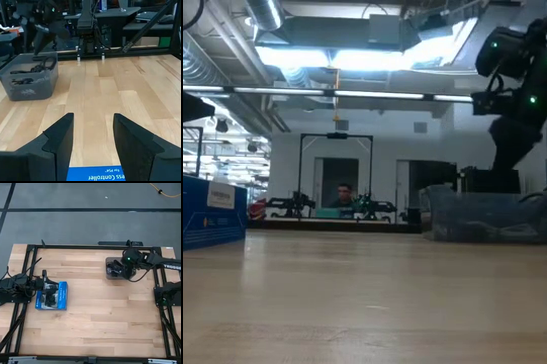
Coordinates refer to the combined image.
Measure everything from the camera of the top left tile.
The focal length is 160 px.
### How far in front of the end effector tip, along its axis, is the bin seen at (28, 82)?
32.4 cm

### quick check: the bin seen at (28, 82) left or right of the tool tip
left

